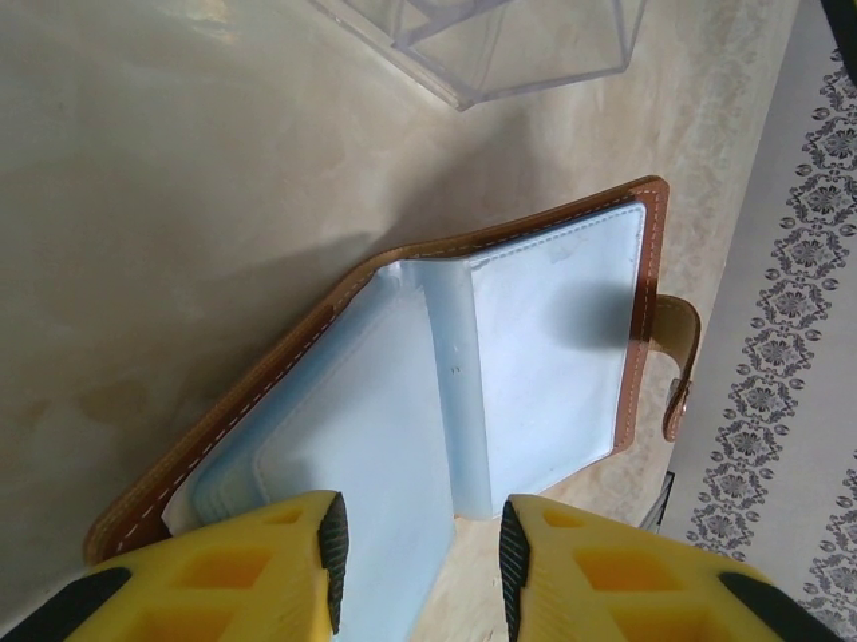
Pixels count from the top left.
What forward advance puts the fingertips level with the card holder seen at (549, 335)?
5.3 cm
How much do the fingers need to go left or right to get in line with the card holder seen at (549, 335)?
3.3 cm to the right
